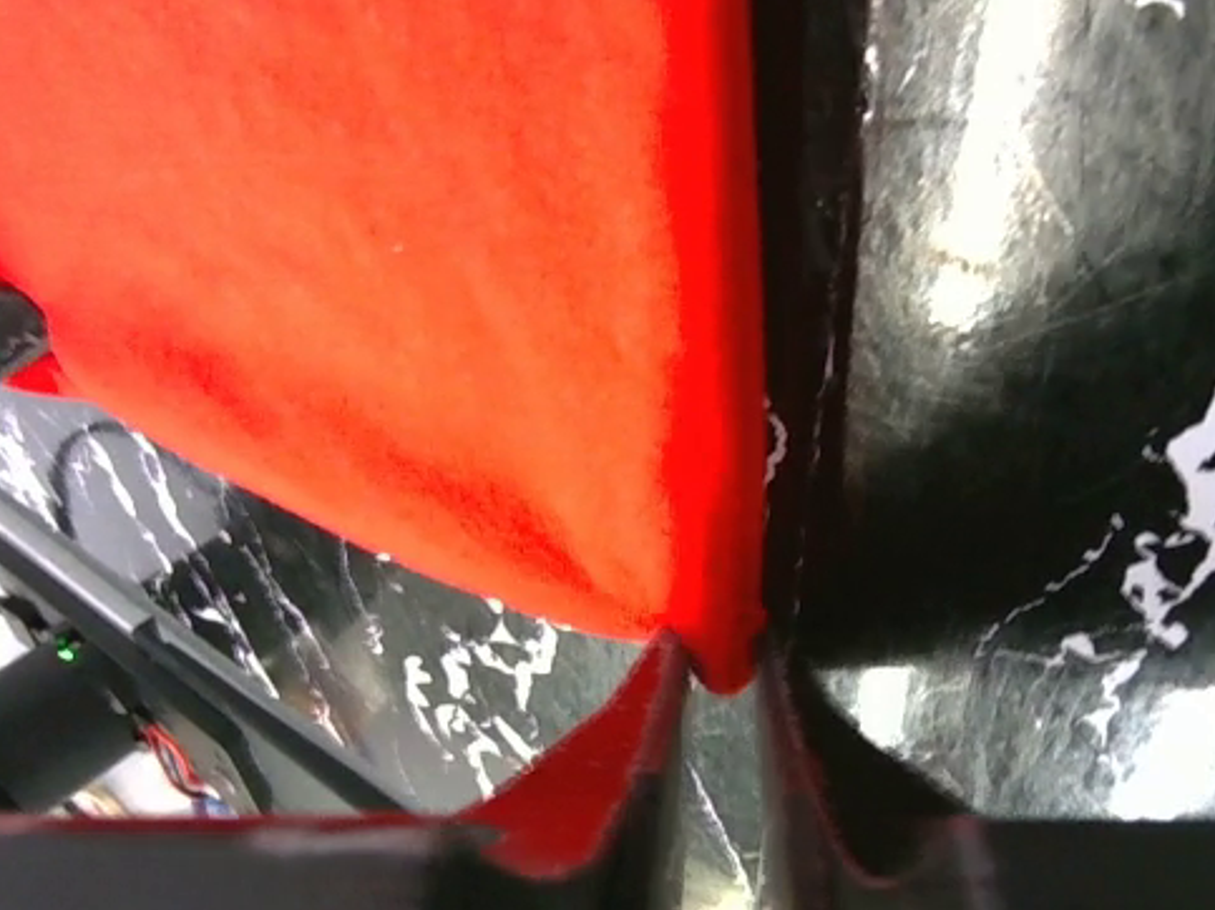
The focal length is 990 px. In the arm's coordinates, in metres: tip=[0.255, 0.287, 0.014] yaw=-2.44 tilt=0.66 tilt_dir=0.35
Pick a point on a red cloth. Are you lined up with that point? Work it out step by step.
Red cloth: pixel (373, 197)
Spot straight below the gripper: (720, 651)
Error right in the picture: about -0.052 m
Error up in the picture: about 0.061 m
Picture right, in the arm's axes = (cos(yaw), sin(yaw)) = (cos(-2.44), sin(-2.44)) = (-0.764, -0.645)
Picture up, in the arm's axes = (-sin(yaw), cos(yaw)) = (0.645, -0.764)
Move = error right * picture right + error up * picture up = -0.052 * (-0.764, -0.645) + 0.061 * (0.645, -0.764) = (0.079, -0.013) m
Target = tip + move = (0.255, 0.287) + (0.079, -0.013) = (0.334, 0.274) m
Distance to move = sqrt(0.079^2 + (-0.013)^2) = 0.080 m
Lined up (within 0.02 m)? 0.080 >= 0.02, so no
